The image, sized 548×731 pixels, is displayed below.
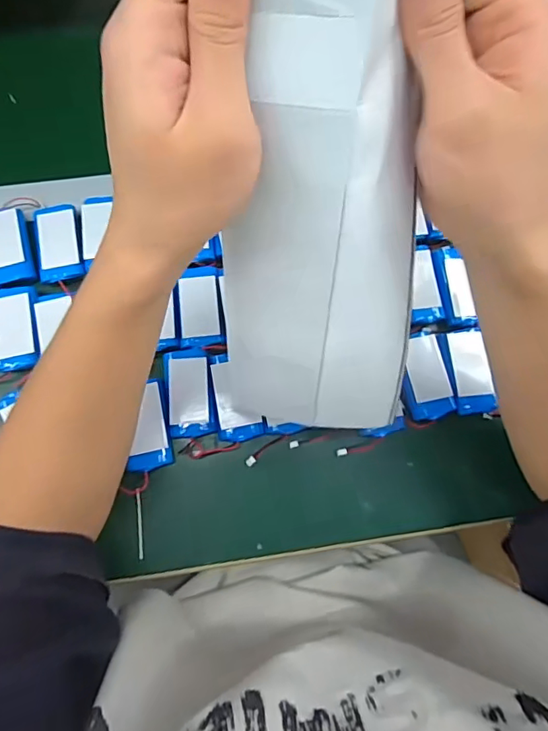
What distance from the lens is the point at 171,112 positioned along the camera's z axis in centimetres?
16.1

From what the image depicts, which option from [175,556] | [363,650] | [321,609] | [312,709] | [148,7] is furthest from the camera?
[321,609]

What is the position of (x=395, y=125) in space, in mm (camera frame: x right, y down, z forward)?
(50, -98, 196)

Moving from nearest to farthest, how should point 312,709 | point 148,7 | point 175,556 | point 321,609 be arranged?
point 148,7 < point 312,709 < point 175,556 < point 321,609

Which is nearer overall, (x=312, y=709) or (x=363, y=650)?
(x=312, y=709)

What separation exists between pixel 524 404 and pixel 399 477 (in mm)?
134

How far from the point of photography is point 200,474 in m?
0.41

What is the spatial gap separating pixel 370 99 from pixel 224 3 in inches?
2.50

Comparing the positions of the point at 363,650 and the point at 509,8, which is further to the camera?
the point at 363,650

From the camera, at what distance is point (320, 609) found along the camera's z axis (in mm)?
463

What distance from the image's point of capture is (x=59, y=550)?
0.31 m

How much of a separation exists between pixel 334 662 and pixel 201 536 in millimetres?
127

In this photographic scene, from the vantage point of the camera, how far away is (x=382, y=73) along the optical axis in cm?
17.7

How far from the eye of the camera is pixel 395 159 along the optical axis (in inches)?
8.04

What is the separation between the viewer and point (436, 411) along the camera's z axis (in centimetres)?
41.3

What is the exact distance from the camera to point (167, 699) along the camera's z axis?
32.4cm

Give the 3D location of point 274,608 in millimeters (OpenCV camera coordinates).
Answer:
(-1, 200, 462)

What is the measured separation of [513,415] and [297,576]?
26.8 cm

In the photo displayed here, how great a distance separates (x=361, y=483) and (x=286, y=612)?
5.23 inches

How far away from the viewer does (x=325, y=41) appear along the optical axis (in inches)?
6.27

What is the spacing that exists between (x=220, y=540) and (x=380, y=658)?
13.5cm

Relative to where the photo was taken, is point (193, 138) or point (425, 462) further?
point (425, 462)

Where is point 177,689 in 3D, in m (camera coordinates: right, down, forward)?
(-0.059, 0.191, 0.335)
